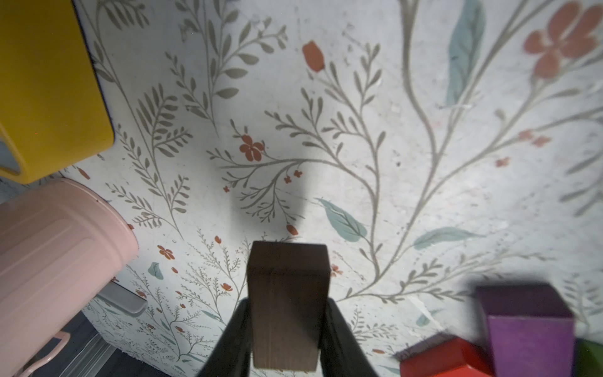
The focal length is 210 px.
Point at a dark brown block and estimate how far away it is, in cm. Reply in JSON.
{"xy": [287, 269], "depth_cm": 7.4}
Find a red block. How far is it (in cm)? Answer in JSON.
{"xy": [455, 359], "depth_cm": 12.8}
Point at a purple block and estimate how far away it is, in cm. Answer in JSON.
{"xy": [528, 316], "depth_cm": 9.4}
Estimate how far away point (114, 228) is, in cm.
17.1
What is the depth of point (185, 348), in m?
0.34
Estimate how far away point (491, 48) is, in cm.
6.2
